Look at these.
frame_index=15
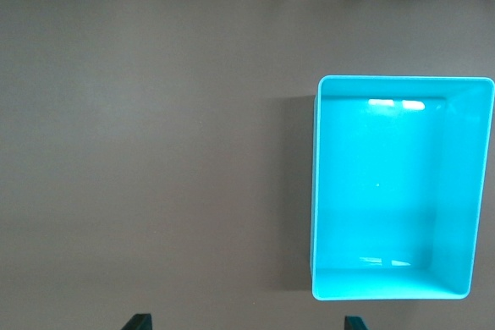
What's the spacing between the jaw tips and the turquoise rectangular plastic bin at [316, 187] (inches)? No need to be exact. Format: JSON {"value_in": 12}
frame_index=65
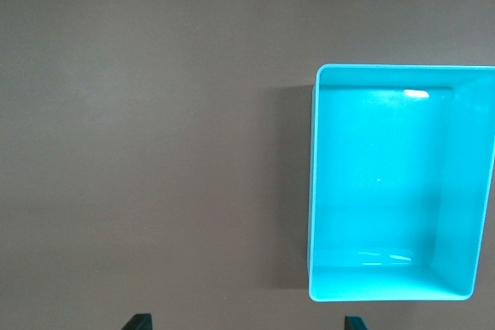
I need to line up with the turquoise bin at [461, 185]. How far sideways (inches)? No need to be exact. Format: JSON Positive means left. {"left_in": -12}
